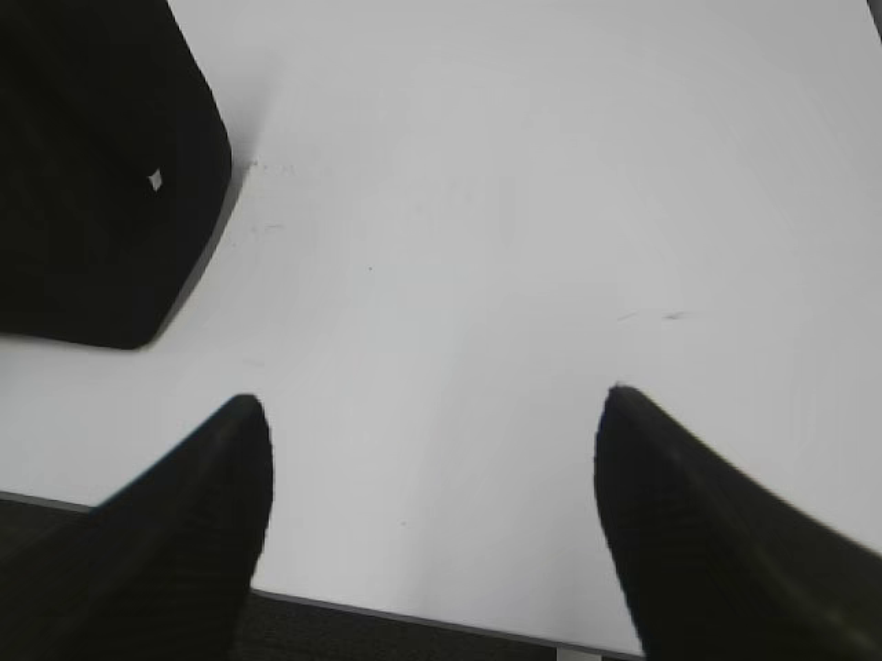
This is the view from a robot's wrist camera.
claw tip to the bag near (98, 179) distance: 25 cm
